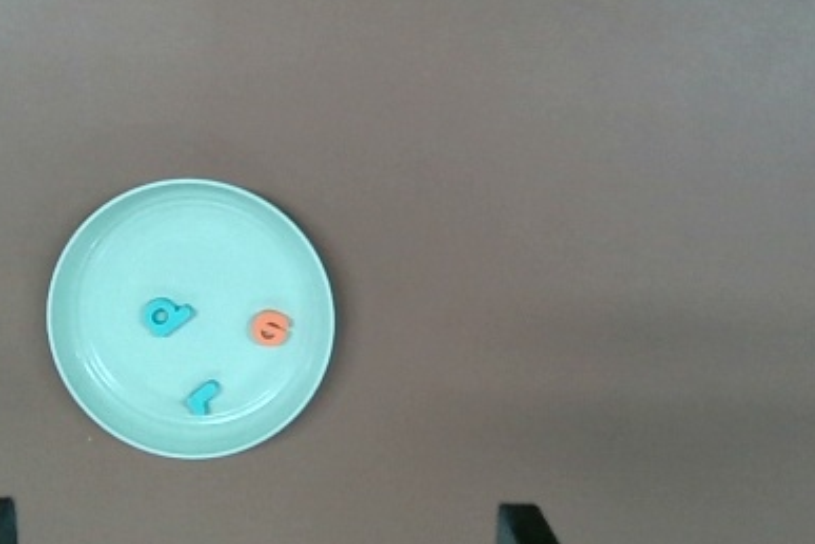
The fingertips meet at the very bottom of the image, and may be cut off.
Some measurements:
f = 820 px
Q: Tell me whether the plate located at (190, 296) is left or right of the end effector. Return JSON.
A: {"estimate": "left"}
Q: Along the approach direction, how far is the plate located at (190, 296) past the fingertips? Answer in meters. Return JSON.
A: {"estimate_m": 0.415}
